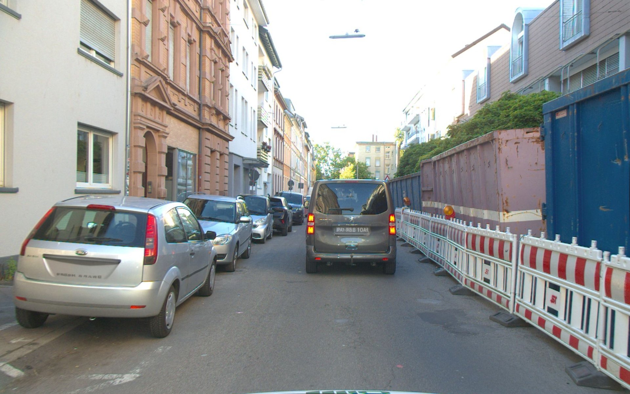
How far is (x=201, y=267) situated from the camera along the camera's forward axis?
7313 mm

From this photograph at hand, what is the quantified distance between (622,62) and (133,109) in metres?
18.5

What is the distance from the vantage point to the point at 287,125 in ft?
208

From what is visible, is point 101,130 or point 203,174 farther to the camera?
point 203,174

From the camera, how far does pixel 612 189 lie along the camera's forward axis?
15.9 feet

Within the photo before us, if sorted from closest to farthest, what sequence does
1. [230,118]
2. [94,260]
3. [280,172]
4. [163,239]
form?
[94,260] < [163,239] < [230,118] < [280,172]

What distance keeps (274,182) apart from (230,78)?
23505 mm

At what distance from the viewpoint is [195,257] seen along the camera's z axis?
22.8 ft

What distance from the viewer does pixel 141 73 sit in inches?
581

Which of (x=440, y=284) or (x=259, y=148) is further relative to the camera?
(x=259, y=148)

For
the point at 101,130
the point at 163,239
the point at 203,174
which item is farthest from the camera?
the point at 203,174

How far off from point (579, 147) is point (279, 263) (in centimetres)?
834

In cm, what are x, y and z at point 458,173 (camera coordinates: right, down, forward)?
(293, -40, 1117)

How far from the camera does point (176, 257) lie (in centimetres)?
603

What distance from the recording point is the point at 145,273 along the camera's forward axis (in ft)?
18.0

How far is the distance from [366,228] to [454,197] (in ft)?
9.92

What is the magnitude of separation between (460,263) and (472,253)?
1.14m

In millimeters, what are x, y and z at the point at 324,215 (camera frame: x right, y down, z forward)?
(86, 399, 10145)

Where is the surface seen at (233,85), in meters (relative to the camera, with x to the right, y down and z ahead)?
(-4.65, -5.59, 28.57)

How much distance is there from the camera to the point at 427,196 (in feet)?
52.4

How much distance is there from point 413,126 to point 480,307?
67.7m

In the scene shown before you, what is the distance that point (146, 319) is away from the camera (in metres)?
5.91

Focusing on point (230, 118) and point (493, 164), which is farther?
point (230, 118)
